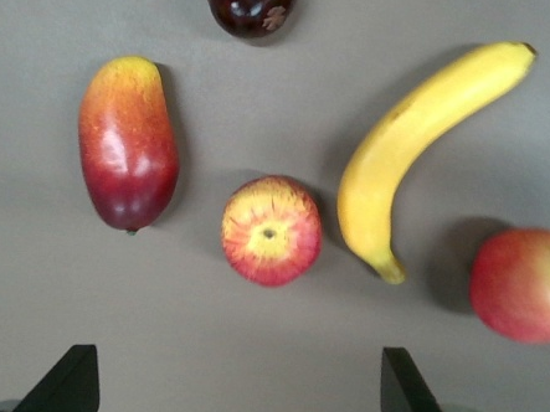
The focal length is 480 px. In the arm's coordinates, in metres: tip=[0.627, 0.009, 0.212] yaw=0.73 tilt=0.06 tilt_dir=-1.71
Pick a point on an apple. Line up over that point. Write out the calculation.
Apple: pixel (271, 230)
Where the gripper would land: (265, 256)
Offset right in the picture: about 0.005 m
Offset up in the picture: about 0.017 m
Picture right, in the arm's axes = (cos(yaw), sin(yaw)) = (cos(0.73), sin(0.73)) = (0.745, 0.667)
Picture up, in the arm's axes = (-sin(yaw), cos(yaw)) = (-0.667, 0.745)
Move = offset right * picture right + offset up * picture up = 0.005 * (0.745, 0.667) + 0.017 * (-0.667, 0.745) = (-0.008, 0.016) m
Target = tip + move = (0.627, 0.009) + (-0.008, 0.016) = (0.619, 0.025) m
Length of the move = sqrt((-0.008)^2 + 0.016^2) = 0.018 m
Lined up to begin with (within 0.02 m)? 0.018 < 0.02, so yes
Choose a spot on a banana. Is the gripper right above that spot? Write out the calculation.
Banana: pixel (421, 147)
Where the gripper would land: (265, 256)
Offset right in the picture: about 0.106 m
Offset up in the picture: about 0.069 m
Picture right, in the arm's axes = (cos(yaw), sin(yaw)) = (cos(0.73), sin(0.73)) = (0.745, 0.667)
Picture up, in the arm's axes = (-sin(yaw), cos(yaw)) = (-0.667, 0.745)
Move = offset right * picture right + offset up * picture up = 0.106 * (0.745, 0.667) + 0.069 * (-0.667, 0.745) = (0.033, 0.122) m
Target = tip + move = (0.627, 0.009) + (0.033, 0.122) = (0.660, 0.131) m
Length of the move = sqrt(0.033^2 + 0.122^2) = 0.126 m
Lined up (within 0.02 m)? 0.126 >= 0.02, so no
